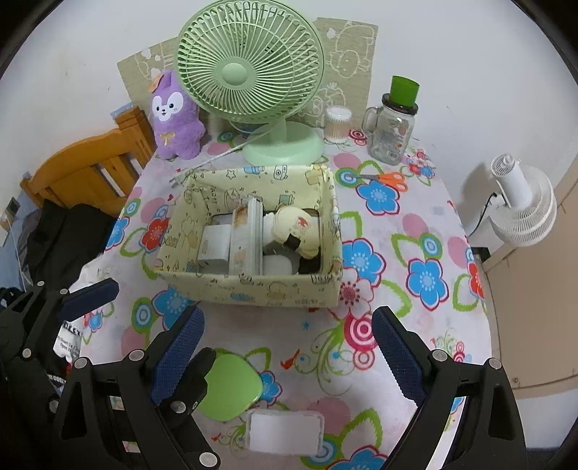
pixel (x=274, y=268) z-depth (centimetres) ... 27.7
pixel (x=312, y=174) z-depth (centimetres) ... 27.3
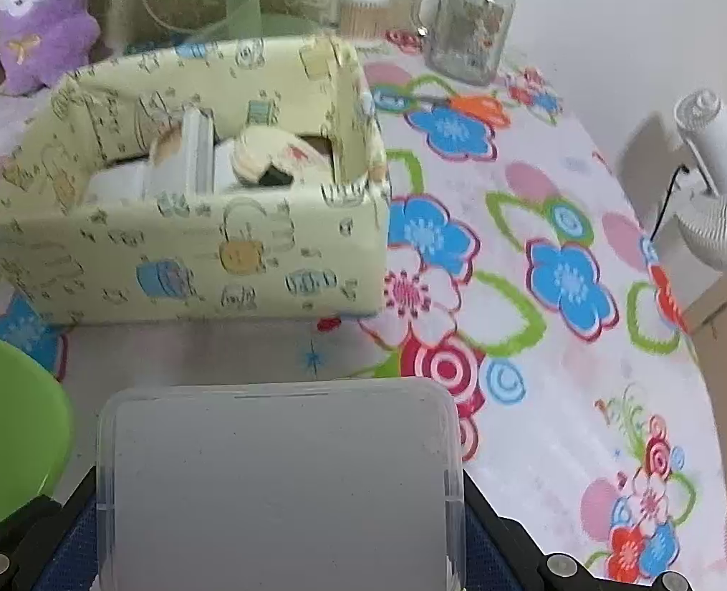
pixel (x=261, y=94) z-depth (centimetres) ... 27.1
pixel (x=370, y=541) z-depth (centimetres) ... 8.4
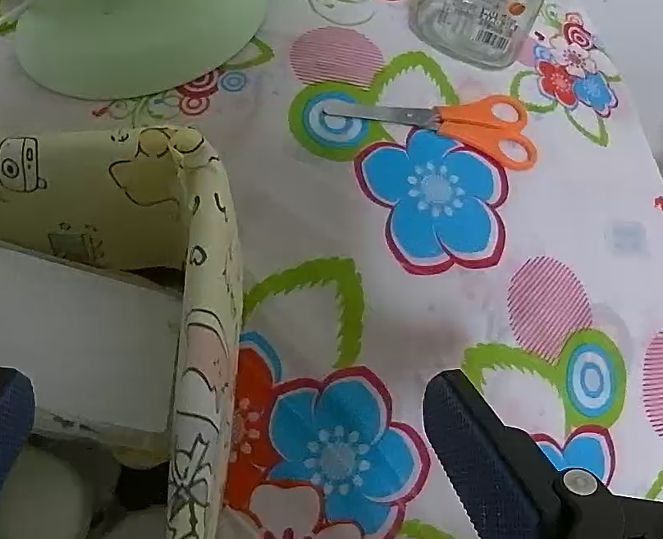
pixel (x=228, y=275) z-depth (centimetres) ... 13.3
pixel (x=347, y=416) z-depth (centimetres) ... 21.1
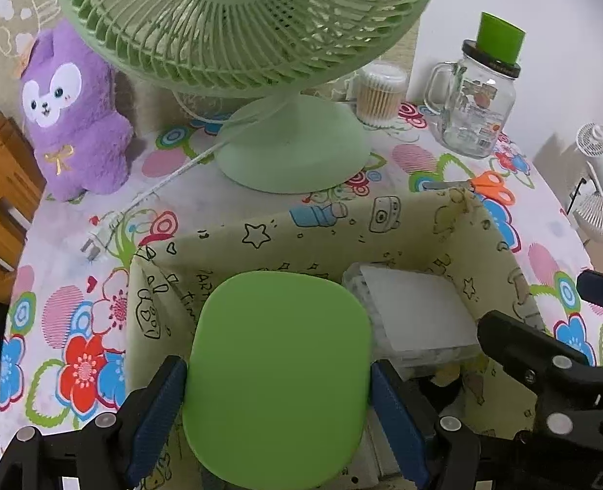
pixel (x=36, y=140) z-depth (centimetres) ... 21.6
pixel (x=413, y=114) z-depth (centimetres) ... 38.1
